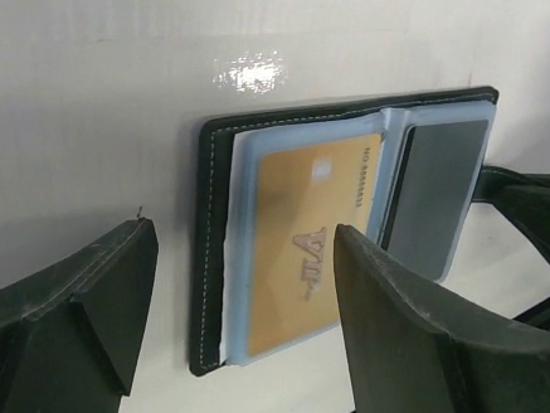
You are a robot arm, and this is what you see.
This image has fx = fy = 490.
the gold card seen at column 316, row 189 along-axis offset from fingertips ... 24mm
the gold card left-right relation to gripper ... Right
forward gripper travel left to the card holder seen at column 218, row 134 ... 22mm
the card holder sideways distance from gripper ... 6mm to the left
